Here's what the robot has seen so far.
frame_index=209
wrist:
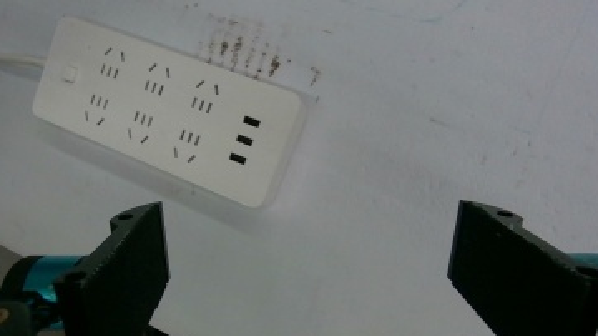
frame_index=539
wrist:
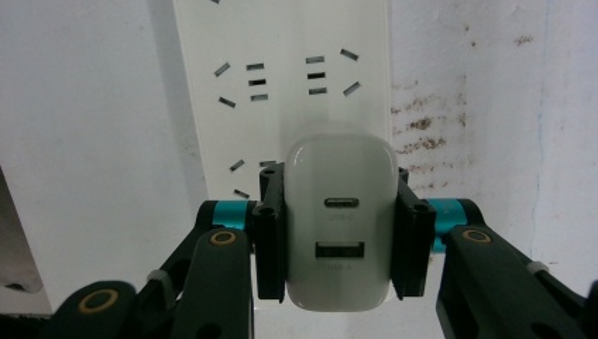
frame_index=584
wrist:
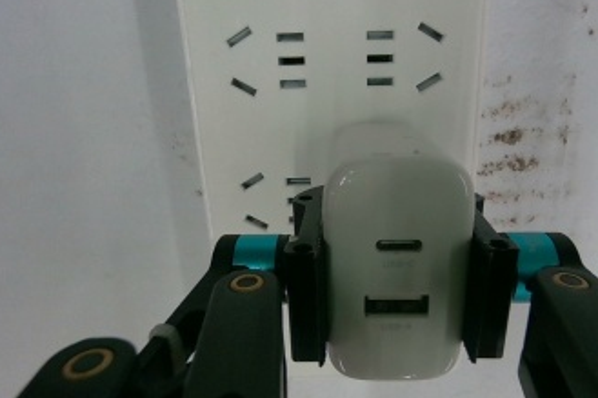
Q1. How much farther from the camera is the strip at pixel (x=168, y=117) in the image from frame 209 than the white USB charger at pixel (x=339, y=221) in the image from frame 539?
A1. 7.3 inches.

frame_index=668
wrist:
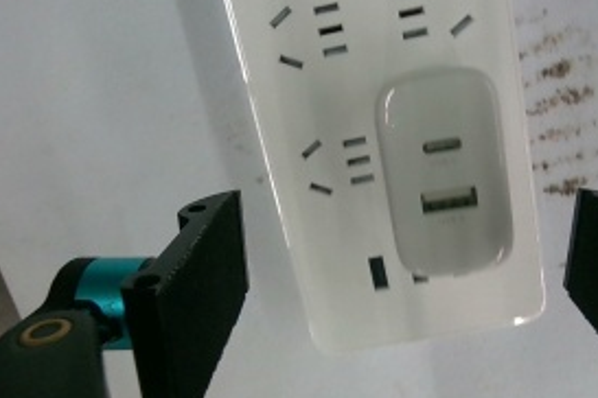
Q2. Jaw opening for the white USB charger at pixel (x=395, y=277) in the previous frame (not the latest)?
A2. 1.2 inches.

